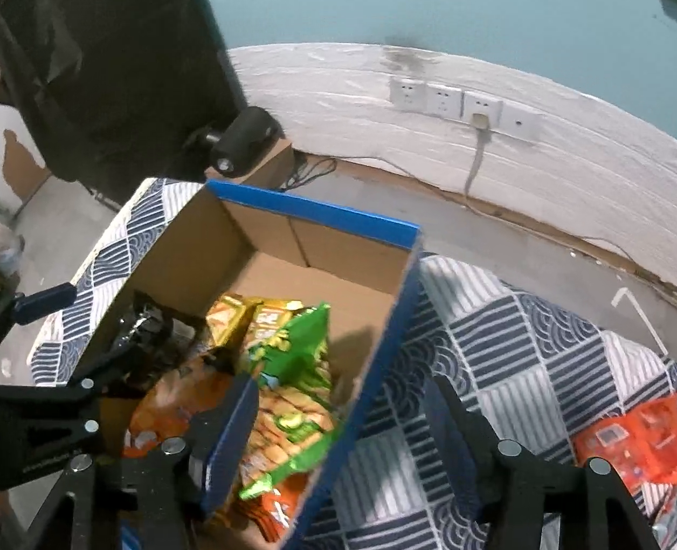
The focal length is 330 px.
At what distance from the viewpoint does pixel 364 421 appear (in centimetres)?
26.9

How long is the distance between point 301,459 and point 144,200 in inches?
19.84

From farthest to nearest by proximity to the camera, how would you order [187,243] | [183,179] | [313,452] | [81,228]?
[81,228] > [183,179] > [187,243] > [313,452]

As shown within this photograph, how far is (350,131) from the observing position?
2.869 feet

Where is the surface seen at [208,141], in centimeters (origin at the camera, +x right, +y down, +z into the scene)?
(-37.9, -39.8, 87.0)

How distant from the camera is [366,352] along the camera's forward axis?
30.4cm

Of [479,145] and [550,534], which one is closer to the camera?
[550,534]

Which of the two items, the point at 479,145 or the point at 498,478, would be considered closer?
the point at 498,478

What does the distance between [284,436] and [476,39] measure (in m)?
0.703

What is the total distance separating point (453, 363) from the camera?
0.889 feet

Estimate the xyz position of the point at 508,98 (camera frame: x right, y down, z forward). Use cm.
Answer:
(34.6, -37.2, 55.5)

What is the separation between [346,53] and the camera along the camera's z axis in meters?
0.663

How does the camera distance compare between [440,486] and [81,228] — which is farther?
[81,228]

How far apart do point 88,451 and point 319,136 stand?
97.7 cm

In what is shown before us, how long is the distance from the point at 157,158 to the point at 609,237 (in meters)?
1.227

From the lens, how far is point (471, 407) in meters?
0.246

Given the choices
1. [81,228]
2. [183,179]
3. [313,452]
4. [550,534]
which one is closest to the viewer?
[313,452]

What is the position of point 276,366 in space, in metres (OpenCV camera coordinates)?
(-0.038, 0.056, 0.197)

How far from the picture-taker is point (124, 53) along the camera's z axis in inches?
21.48

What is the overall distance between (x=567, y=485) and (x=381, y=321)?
10.31 inches

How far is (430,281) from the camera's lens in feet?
1.071

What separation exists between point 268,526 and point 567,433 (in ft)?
0.870

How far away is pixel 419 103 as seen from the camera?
2.254 feet
